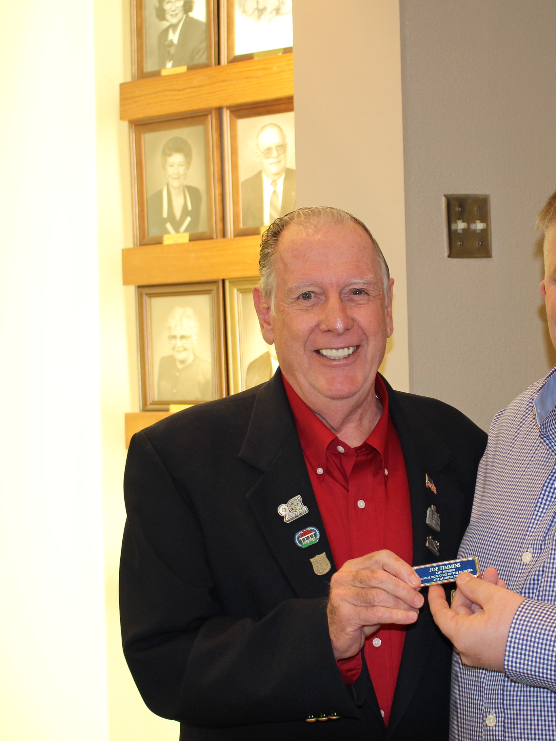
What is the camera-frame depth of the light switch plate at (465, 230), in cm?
282.4
